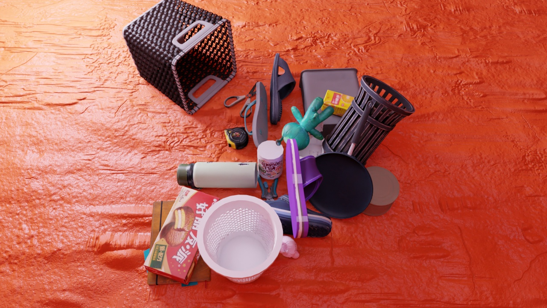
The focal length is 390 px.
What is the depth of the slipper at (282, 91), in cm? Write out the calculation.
Opposite edges: (283, 59), (274, 124)
True size across the view ≈ 22.0 cm
Size in the image = √((283 − 274)² + (124 − 59)²) = 66 px
Distance from the camera = focal length × true size / size in the image = 390 × 22.0 / 66 = 130.0 cm
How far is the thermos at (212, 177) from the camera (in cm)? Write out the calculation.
Opposite edges: (176, 175), (258, 175)
True size across the view ≈ 23.7 cm
Size in the image = 258 − 176 = 82 px
Distance from the camera = focal length × true size / size in the image = 390 × 23.7 / 82 = 112.7 cm
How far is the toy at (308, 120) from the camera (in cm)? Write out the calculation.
Opposite edges: (322, 98), (298, 149)
True size across the view ≈ 16.1 cm
Size in the image = √((322 − 298)² + (149 − 98)²) = 56 px
Distance from the camera = focal length × true size / size in the image = 390 × 16.1 / 56 = 112.1 cm
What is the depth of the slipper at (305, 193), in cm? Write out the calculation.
Opposite edges: (294, 139), (302, 237)
True size across the view ≈ 25.6 cm
Size in the image = √((302 − 294)² + (237 − 139)²) = 98 px
Distance from the camera = focal length × true size / size in the image = 390 × 25.6 / 98 = 101.9 cm
